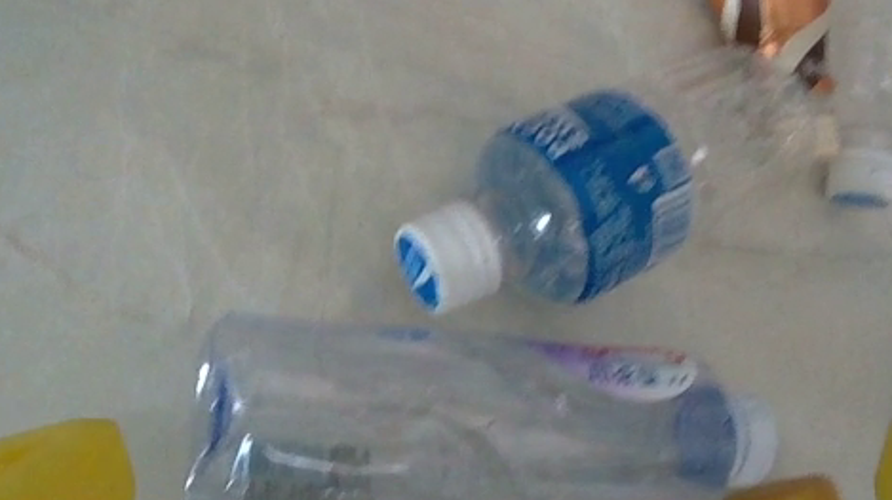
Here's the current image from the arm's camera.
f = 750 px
Best lateral move for the gripper to clear the blue-labelled bottle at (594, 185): left.
For the blue label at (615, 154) to line up with the gripper, a person would need to move it in this view to the left.
